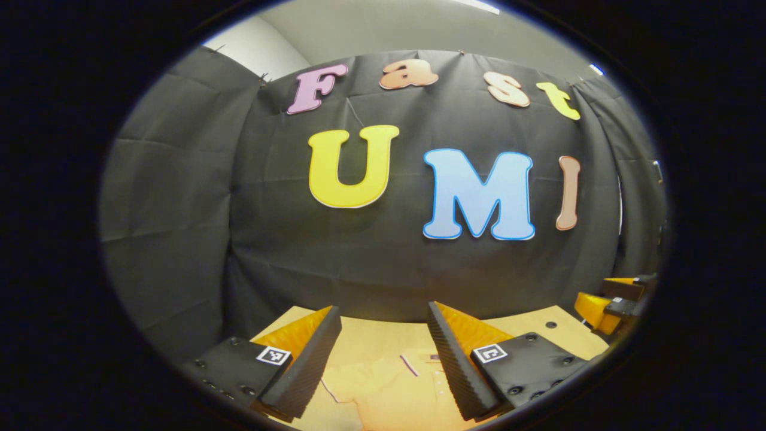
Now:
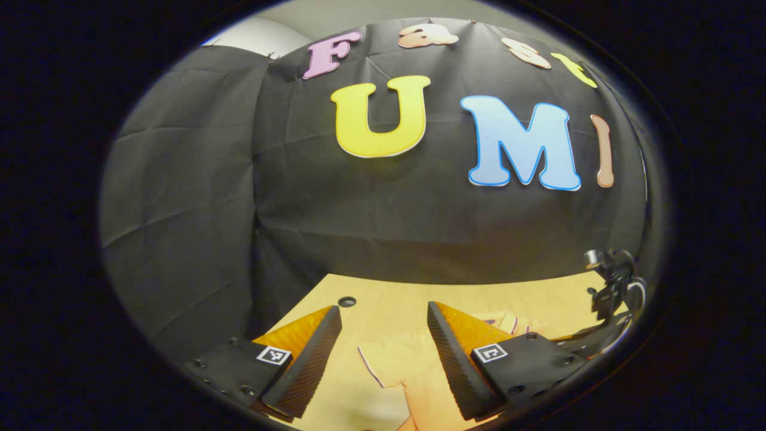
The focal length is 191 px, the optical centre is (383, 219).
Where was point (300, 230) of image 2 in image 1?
[270, 264]
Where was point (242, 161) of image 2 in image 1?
[221, 190]
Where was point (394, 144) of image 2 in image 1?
[358, 197]
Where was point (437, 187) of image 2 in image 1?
[393, 237]
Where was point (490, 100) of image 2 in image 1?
[452, 153]
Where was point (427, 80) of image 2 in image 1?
[396, 131]
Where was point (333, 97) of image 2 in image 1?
[310, 141]
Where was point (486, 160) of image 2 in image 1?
[441, 215]
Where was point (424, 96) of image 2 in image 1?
[391, 149]
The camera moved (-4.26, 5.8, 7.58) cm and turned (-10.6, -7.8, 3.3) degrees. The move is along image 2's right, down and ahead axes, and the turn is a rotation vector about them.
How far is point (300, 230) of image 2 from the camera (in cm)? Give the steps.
Same point in image 1: (270, 264)
Lens distortion: too large to triangulate
Estimated depth ≈ 71.9 cm
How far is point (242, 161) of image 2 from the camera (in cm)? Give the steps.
Same point in image 1: (221, 190)
Lens distortion: too large to triangulate
Estimated depth ≈ 72.5 cm
